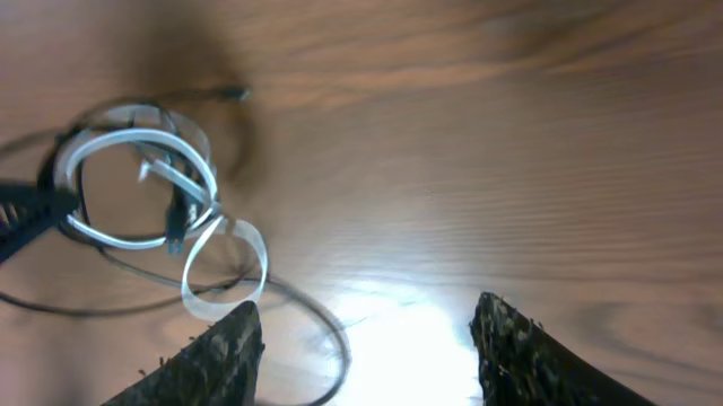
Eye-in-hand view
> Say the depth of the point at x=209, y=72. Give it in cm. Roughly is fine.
36 centimetres
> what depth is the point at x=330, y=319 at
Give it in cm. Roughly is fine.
34 centimetres
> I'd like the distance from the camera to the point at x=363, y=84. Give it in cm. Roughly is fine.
32 centimetres
